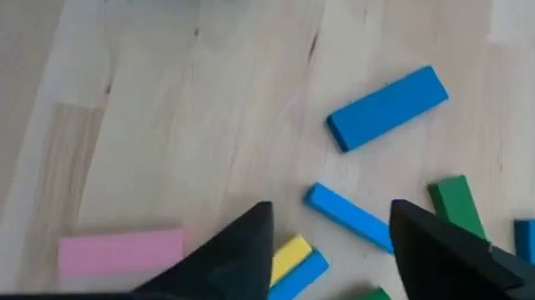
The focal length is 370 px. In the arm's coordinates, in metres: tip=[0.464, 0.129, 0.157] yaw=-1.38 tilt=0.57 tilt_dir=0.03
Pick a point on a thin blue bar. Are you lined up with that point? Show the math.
Thin blue bar: at (348, 217)
Going straight down, the gripper lands at: (288, 233)
Gap right in the picture ≈ 0.040 m
Gap up in the picture ≈ 0.011 m
Picture right, in the arm's axes = (cos(yaw), sin(yaw)) = (cos(-1.38), sin(-1.38)) = (0.190, -0.982)
Picture up, in the arm's axes = (-sin(yaw), cos(yaw)) = (0.982, 0.190)
Move = gap right × picture right + gap up × picture up = 0.040 × (0.190, -0.982) + 0.011 × (0.982, 0.190) = (0.018, -0.037) m
New position = tip + move = (0.464, 0.129) + (0.018, -0.037) = (0.482, 0.092) m
Length of the move = √(0.018² + (-0.037)²) = 0.041 m
Lined up (within 0.02 m)? 0.041 ≥ 0.02, so no
